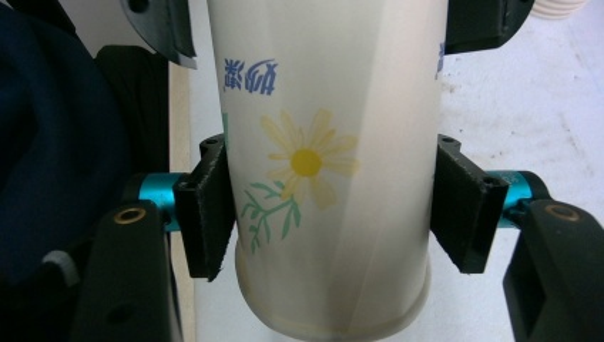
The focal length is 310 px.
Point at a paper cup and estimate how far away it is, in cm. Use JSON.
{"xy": [329, 64], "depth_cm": 6.4}
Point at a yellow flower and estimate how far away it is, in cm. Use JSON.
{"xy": [311, 153], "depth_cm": 7.2}
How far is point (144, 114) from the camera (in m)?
0.313
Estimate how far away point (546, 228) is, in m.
0.063
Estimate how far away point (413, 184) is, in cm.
7.9
